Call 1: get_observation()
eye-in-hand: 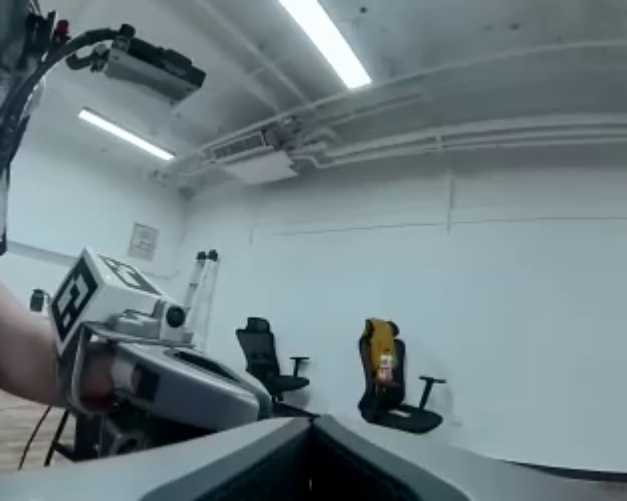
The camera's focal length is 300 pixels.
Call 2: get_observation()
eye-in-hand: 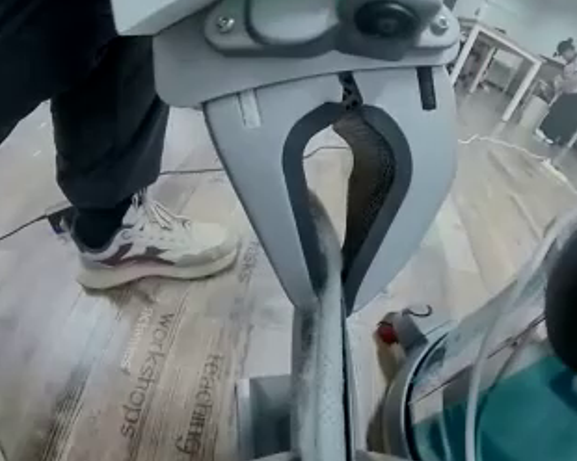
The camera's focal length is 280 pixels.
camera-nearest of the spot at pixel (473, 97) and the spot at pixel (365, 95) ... The spot at pixel (365, 95).
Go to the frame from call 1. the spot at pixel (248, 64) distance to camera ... 289 cm.
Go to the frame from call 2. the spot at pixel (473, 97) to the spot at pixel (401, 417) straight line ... 402 cm.
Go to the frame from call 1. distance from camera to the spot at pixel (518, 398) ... 209 cm.
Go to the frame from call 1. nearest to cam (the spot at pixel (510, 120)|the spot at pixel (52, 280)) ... The spot at pixel (510, 120).
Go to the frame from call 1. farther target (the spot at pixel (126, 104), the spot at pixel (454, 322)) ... The spot at pixel (126, 104).
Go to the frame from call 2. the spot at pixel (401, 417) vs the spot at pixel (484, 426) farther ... The spot at pixel (401, 417).
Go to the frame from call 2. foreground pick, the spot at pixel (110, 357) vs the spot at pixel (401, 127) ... The spot at pixel (401, 127).
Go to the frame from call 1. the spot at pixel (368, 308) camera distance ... 306 cm.
